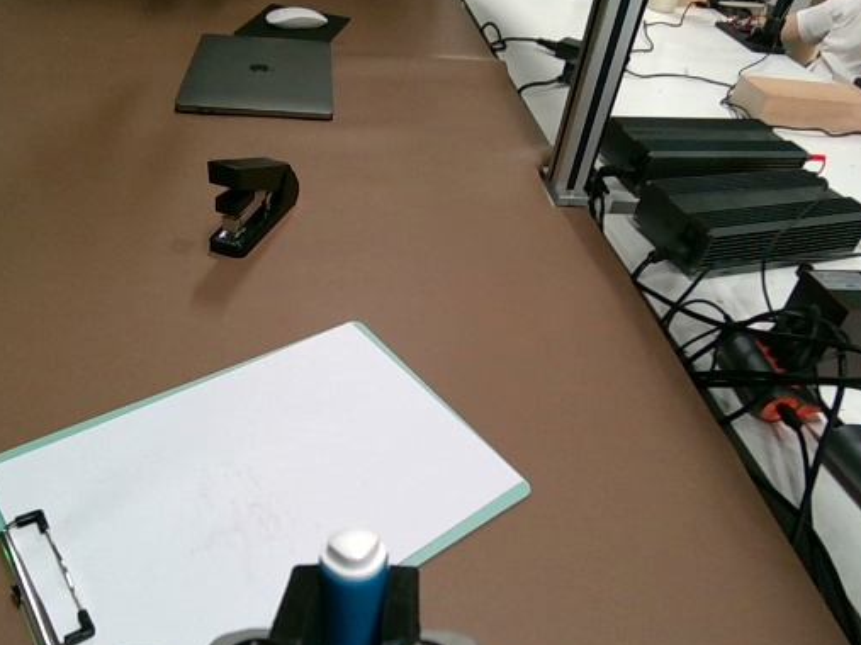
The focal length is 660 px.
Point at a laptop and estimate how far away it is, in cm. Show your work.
Pixel: (248, 75)
Edges: (185, 73), (331, 79)
Size in pixels = √((331 - 185)² + (79 - 73)²) = 146 px
Physical size ≈ 21.2 cm
Depth = focal length · physical size / size in pixels = 660 · 21.2 / 146 = 95.8 cm
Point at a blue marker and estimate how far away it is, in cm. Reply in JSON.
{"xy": [354, 564], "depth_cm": 14.0}
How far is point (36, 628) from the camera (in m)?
0.351
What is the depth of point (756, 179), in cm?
78.1
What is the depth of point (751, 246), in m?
0.703
